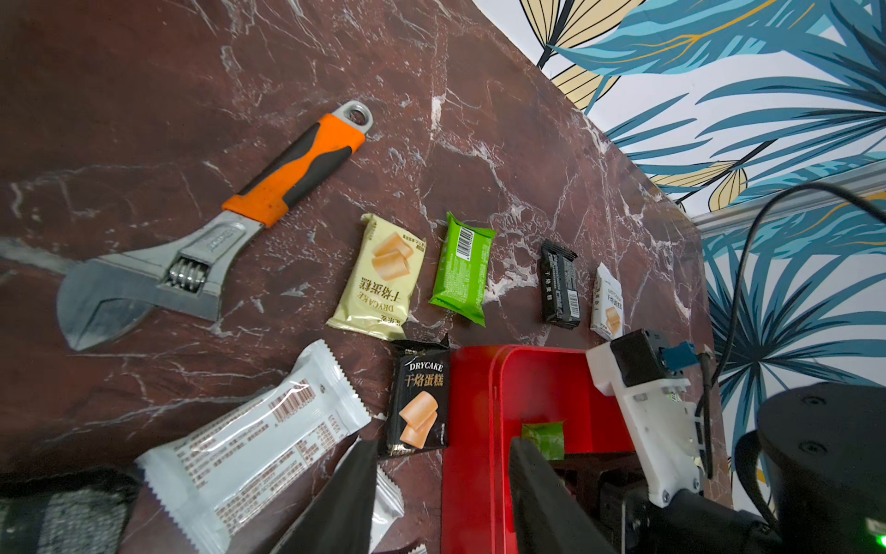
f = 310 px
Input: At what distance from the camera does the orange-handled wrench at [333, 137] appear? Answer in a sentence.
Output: The orange-handled wrench at [333, 137] appears at a camera distance of 21.0 cm.
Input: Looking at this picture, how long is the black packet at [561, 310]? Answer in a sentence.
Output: At full length, the black packet at [561, 310] measures close to 8.2 cm.
